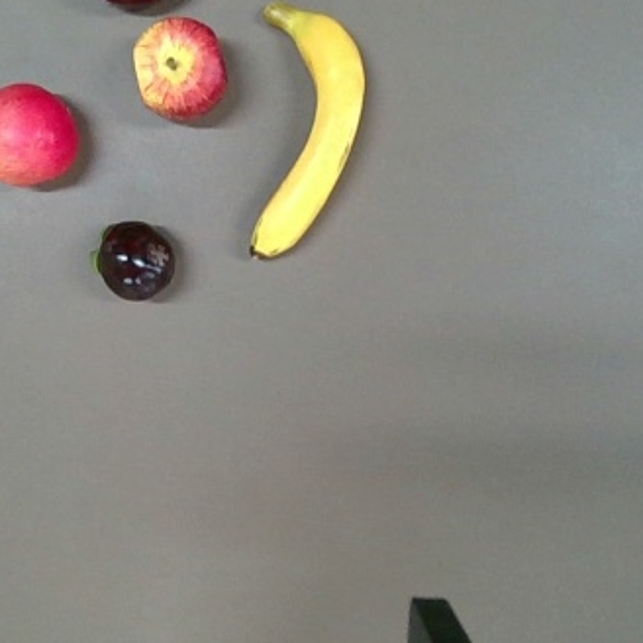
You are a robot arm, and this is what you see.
Which side of the banana at (328, 48) would I tap, left or right as seen in the image, to move it farther from the streaked red apple at (179, 65)?
Answer:
left
To approach the plain pinkish-red round fruit at (22, 130) from the side facing the banana at (328, 48), do I come in from the left or right, in the camera view?
Answer:
right
Looking from the camera, where would a wedge on the streaked red apple at (179, 65) stop it from drifting sideways into the plain pinkish-red round fruit at (22, 130), left or right?
Answer:
left
